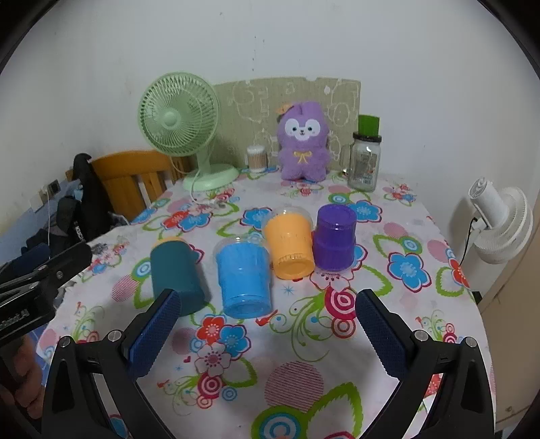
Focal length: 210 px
closer one (the orange cup seen at x=287, y=227, the green lid seen at x=368, y=124) - the orange cup
distance from camera to the purple cup seen at x=334, y=239 - 0.256 meters
est. length of the purple cup seen at x=334, y=239 - 0.091 meters
the orange cup seen at x=287, y=227 to the blue cup seen at x=242, y=259 straight line - 0.079 meters
